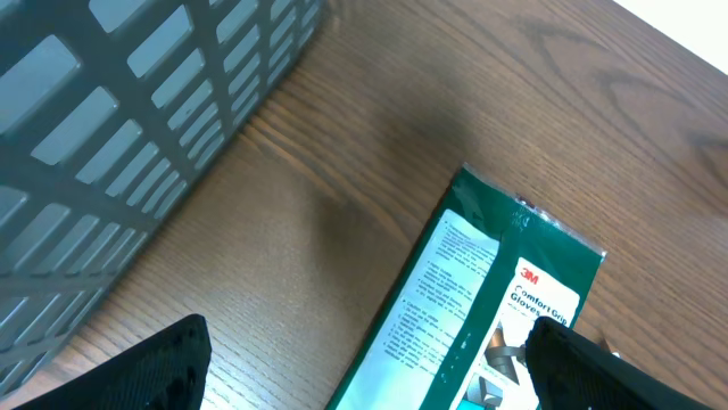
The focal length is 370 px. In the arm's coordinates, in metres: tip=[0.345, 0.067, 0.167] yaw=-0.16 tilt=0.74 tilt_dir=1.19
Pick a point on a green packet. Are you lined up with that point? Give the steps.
Green packet: pixel (498, 271)
Where the gripper would land if it went straight down: (314, 316)
Error right in the picture ≈ 0.137 m
Error up in the picture ≈ 0.033 m
Picture right, in the arm's axes = (cos(yaw), sin(yaw)) = (cos(-0.16), sin(-0.16)) = (0.987, -0.159)
Picture up, in the arm's axes = (-sin(yaw), cos(yaw)) = (0.159, 0.987)
Move = error right × picture right + error up × picture up = 0.137 × (0.987, -0.159) + 0.033 × (0.159, 0.987) = (0.140, 0.011) m
Goal = tip + move = (0.345, 0.067) + (0.140, 0.011) = (0.485, 0.078) m
Distance to move = √(0.140² + 0.011²) = 0.140 m
Lined up (within 0.02 m)? 0.140 ≥ 0.02, so no
